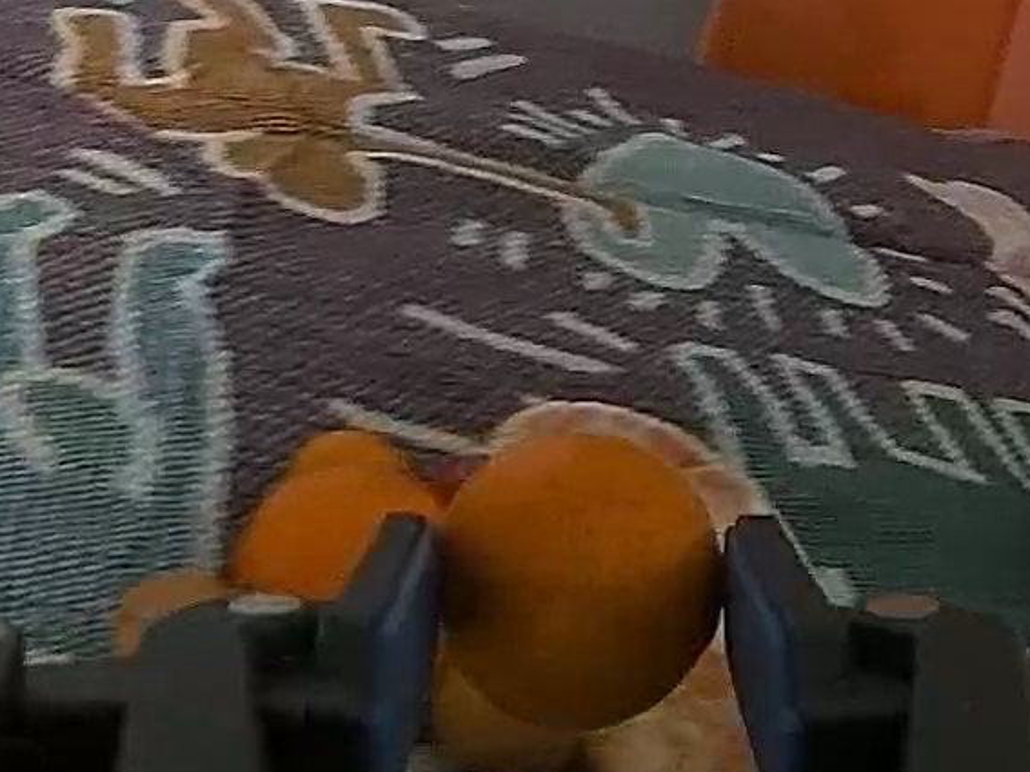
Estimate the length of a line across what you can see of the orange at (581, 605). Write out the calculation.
Actual size ≈ 3.2 cm
Edge pixels: (581, 436), (581, 731)
Size in pixels = 731 − 436 = 295 px
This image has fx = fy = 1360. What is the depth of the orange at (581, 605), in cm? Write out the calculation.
Distance from the camera = focal length × actual size / size in pixels = 1360 × 3.2 / 295 = 14.8 cm
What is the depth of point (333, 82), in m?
0.438
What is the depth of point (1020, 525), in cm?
34.7
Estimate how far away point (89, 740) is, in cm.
9.1
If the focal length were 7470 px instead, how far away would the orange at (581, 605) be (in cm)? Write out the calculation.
Distance from the camera = focal length × actual size / size in pixels = 7470 × 3.2 / 295 = 81.0 cm
